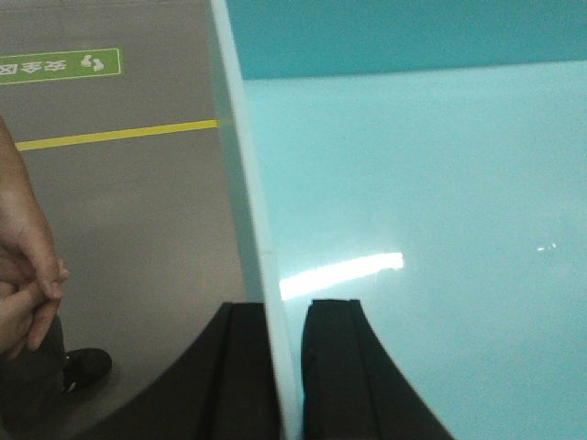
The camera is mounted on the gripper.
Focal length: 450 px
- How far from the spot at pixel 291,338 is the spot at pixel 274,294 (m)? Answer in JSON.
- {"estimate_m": 0.101}
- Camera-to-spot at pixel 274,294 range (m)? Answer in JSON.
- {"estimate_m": 0.102}
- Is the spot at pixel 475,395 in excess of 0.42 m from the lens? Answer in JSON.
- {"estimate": false}
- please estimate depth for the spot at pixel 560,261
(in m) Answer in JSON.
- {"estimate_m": 0.234}
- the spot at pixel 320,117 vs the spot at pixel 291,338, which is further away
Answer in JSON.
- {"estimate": "spot at pixel 320,117"}
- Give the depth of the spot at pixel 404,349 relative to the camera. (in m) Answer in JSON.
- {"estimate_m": 0.193}
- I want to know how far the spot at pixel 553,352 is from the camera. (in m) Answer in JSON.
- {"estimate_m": 0.215}
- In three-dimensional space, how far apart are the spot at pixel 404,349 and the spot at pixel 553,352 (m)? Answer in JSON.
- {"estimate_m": 0.080}
